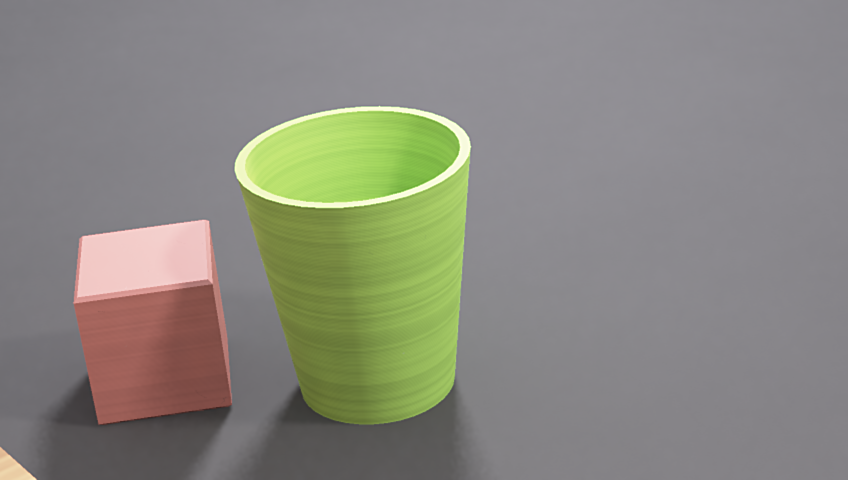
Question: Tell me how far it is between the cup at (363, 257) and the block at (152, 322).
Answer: 7.8 cm

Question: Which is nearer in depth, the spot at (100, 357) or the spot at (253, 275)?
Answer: the spot at (100, 357)

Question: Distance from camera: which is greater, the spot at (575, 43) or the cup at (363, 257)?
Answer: the spot at (575, 43)

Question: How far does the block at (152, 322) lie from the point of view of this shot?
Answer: 52.1 cm

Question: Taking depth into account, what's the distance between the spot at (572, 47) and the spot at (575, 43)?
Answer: 0.5 cm

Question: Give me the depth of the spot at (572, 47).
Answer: 79.2 cm

